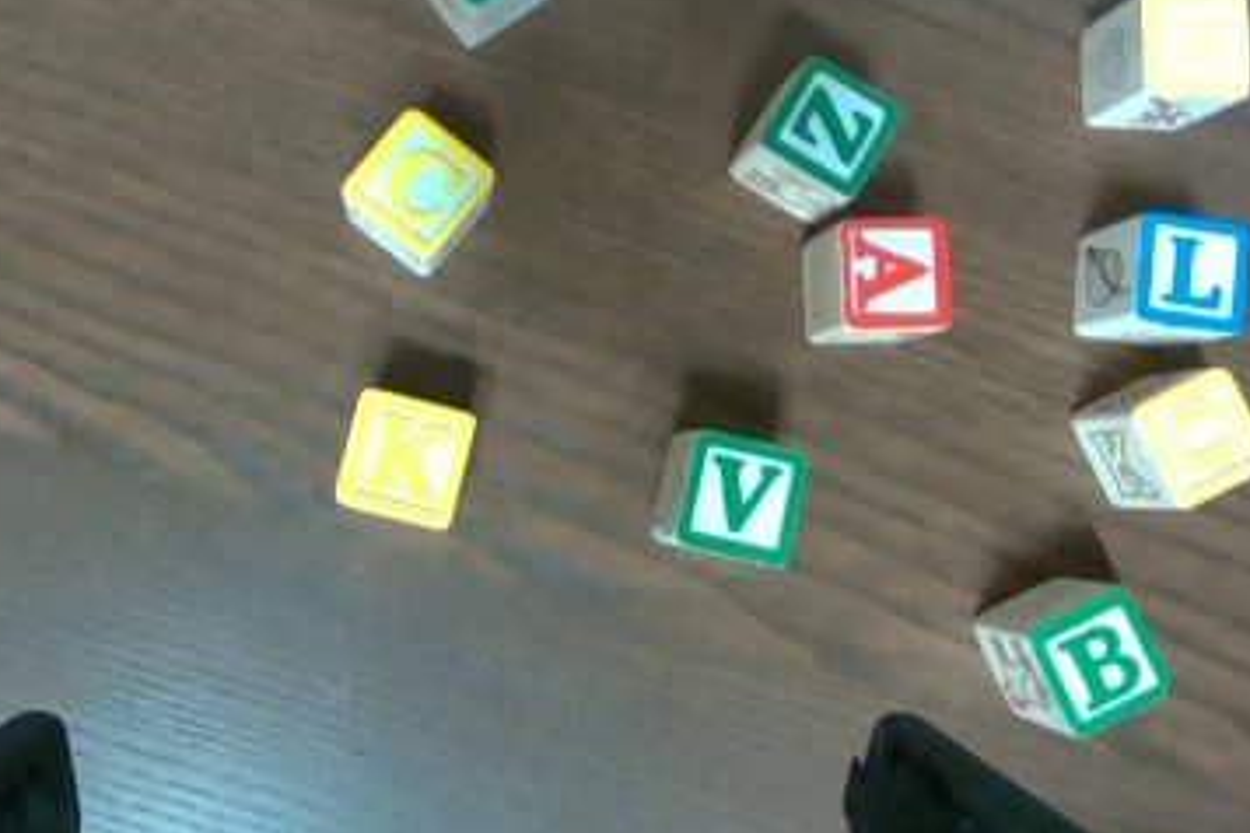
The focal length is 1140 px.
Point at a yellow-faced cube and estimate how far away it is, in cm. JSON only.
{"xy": [421, 187], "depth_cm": 29.5}
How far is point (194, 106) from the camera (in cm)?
32.6
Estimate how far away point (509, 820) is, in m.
0.310
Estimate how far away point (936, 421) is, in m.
0.325
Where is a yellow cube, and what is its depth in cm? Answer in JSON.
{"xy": [1174, 446], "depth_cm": 29.7}
